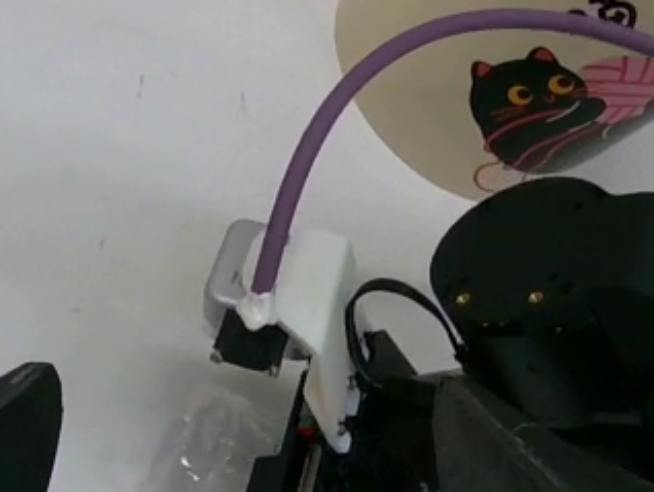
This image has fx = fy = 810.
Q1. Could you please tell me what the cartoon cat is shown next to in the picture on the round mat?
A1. A pink ball of yarn

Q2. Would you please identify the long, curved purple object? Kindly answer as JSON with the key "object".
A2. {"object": "flexible tube or cable"}

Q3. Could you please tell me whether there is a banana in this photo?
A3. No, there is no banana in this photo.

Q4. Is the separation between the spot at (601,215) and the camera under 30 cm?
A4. yes

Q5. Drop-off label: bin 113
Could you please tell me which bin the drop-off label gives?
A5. Bin 113

